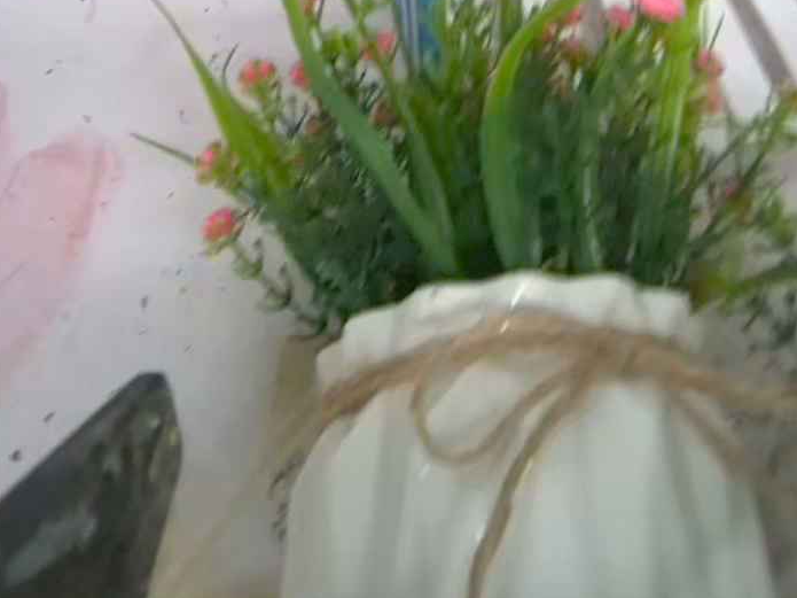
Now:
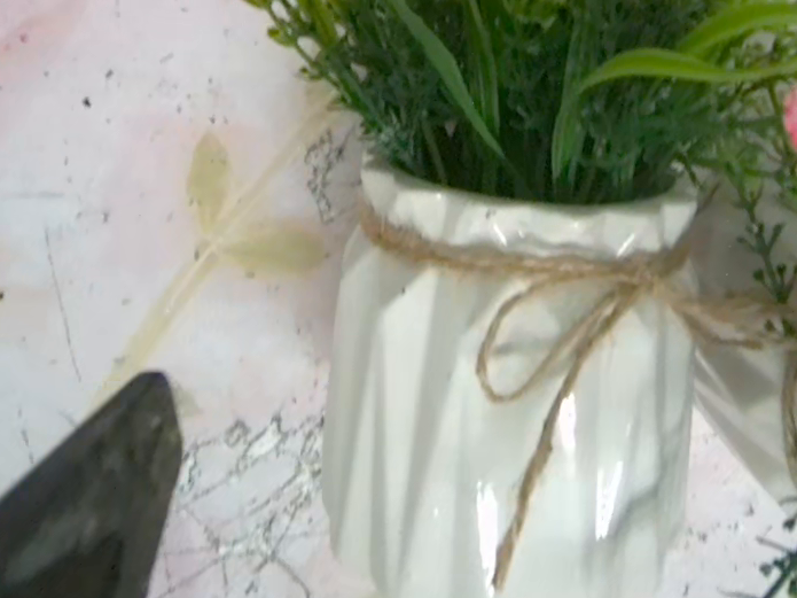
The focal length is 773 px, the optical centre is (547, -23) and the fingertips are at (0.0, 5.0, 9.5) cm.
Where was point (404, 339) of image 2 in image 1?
[352, 474]
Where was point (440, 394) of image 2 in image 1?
[396, 515]
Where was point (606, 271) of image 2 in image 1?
[573, 334]
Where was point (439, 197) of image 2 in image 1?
[386, 312]
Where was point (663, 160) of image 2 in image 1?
[651, 254]
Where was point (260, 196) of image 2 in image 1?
[212, 553]
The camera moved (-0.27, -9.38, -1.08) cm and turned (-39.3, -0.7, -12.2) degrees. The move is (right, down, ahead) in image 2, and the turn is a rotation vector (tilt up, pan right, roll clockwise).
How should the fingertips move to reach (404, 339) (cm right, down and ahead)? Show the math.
Same point in image 1: (352, 474)
Lens distortion: small
With the camera's turn undone = (352, 474) rotated by (39.3, 0.7, 12.2) degrees = (356, -151)
Disparity in y = -151 - 339 = -490 px
Pixels from centre = -151 - (-23) = -128 px
Depth = (focal length * move down - pixels from centre * move ahead) / disparity = (773 * (-9.38) - (-128) * (-1.08)) / (-490) = (-7250.74 - 138.24) / (-490) = -7388.98 / (-490) = 15.1 cm
Right of the camera ~ -2.8 cm
Down from the camera ~ 6.6 cm
From the fingertips = (right, down, depth) - fingertips = (-2.8, 6.6, 15.1) - (0.0, 5.0, 9.5) = (-2.8, 1.6, 5.6) cm
Would the fingertips close on that exact spot? no
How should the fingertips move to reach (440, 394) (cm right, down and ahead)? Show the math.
Same point in image 1: (396, 515)
Lens distortion: small
With the camera's turn undone = (396, 515) rotated by (39.3, 0.7, 12.2) degrees = (391, -114)
Disparity in y = -114 - 394 = -508 px
Pixels from centre = -114 - (-23) = -91 px
Depth = (focal length * move down - pixels from centre * move ahead) / disparity = (773 * (-9.38) - (-91) * (-1.08)) / (-508) = (-7250.74 - 98.28) / (-508) = -7349.02 / (-508) = 14.5 cm
Right of the camera ~ -2.0 cm
Down from the camera ~ 7.3 cm
From the fingertips = (right, down, depth) - fingertips = (-2.0, 7.3, 14.5) - (0.0, 5.0, 9.5) = (-2.0, 2.3, 5.0) cm
Would the fingertips close on that exact spot? no
